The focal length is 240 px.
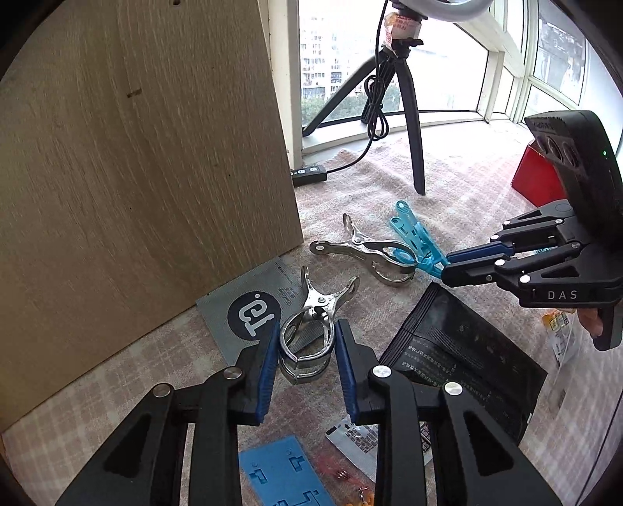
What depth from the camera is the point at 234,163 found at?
0.442 feet

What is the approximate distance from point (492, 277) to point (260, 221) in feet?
0.545

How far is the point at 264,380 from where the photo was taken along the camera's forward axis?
0.080 metres

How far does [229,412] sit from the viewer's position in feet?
0.203

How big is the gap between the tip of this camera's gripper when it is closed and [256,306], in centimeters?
4.8

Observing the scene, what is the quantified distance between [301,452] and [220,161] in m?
0.175

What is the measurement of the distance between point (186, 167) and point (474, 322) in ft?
0.717

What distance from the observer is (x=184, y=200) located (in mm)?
127

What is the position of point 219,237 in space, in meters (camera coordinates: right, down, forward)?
(-0.060, -0.018, 0.154)

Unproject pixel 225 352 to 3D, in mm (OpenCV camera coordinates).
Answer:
(-54, 58, 142)

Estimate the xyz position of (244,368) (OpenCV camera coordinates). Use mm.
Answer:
(-24, 40, 83)

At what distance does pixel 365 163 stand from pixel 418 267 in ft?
0.551

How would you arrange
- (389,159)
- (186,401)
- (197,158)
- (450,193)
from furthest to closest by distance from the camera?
1. (389,159)
2. (450,193)
3. (197,158)
4. (186,401)

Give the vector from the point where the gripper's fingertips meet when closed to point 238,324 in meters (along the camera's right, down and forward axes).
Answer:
(-0.047, 0.006, 0.024)

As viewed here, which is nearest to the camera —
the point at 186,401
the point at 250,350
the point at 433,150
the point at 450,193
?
the point at 186,401

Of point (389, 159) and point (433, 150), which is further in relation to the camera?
point (433, 150)

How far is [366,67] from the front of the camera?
0.643ft

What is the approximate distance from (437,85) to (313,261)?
0.611 m

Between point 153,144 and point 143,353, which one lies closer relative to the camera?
point 153,144

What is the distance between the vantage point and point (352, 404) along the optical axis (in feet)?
0.227

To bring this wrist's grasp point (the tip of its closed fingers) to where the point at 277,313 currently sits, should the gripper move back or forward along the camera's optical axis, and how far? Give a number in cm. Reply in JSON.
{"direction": "forward", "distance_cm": 2.9}

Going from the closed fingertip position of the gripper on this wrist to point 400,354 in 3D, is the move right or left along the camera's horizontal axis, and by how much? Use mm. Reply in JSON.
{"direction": "right", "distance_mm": 60}

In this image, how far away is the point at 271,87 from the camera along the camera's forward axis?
120 mm

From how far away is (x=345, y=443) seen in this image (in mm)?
110

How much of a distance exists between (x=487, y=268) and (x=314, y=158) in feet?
0.830

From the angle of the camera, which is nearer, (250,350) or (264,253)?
(250,350)

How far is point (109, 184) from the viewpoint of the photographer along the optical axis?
9.2 centimetres
